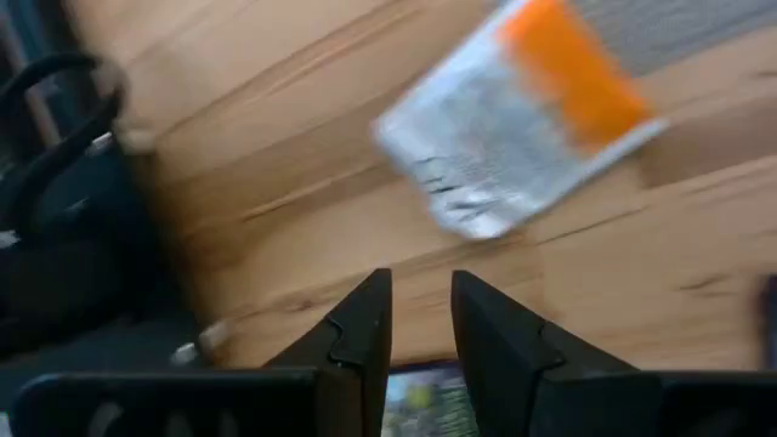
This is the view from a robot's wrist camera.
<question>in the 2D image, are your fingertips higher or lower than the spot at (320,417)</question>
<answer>higher</answer>
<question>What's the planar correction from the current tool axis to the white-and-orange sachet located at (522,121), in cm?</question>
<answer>3.6 centimeters right / 4.1 centimeters up</answer>
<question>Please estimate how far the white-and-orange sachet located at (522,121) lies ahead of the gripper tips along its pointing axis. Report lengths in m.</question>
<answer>around 0.047 meters</answer>
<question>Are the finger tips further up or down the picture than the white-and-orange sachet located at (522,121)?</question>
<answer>down</answer>
